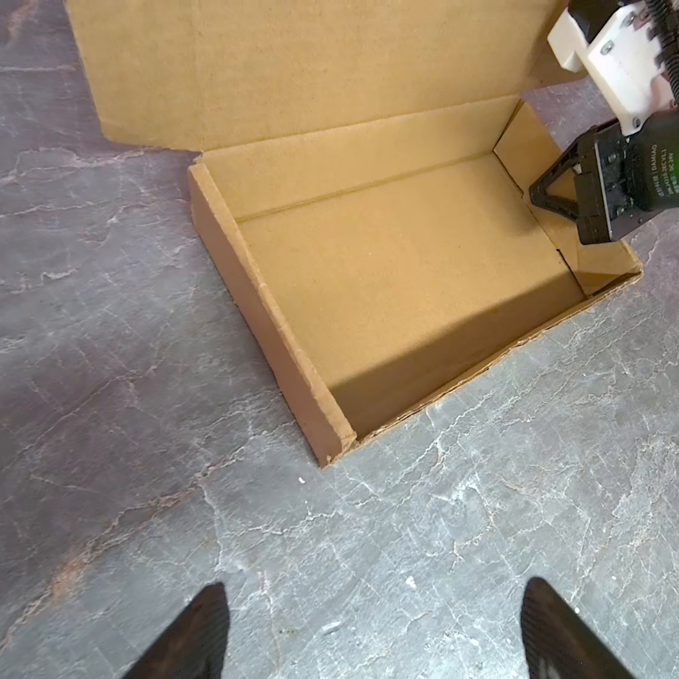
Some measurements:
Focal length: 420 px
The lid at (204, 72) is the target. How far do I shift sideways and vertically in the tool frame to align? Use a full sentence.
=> Move the gripper 7.4 centimetres to the left and 11.3 centimetres up.
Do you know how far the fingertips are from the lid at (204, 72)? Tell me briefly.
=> The gap is 20.5 centimetres.
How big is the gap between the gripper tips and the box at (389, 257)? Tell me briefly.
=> approx 24.1 centimetres
